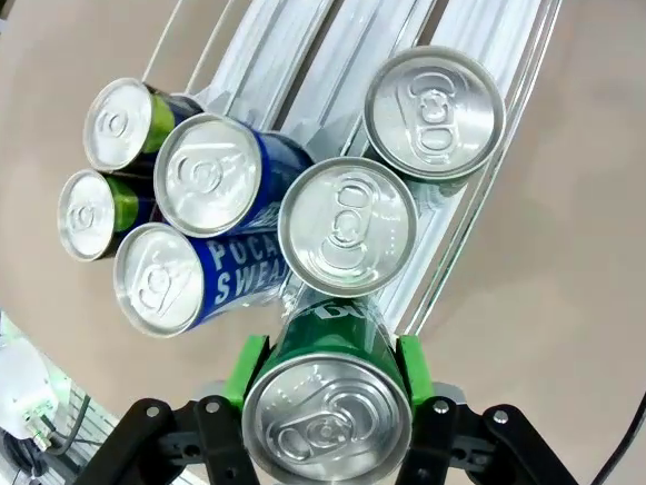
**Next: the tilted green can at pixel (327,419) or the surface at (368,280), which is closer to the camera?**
the tilted green can at pixel (327,419)

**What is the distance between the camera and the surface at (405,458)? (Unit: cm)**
around 8.3cm

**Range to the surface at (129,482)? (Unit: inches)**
around 3.0in

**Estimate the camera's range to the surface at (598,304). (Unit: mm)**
around 247mm

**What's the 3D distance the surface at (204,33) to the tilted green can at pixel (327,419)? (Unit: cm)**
around 33.1cm

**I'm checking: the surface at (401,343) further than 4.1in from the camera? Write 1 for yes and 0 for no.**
1

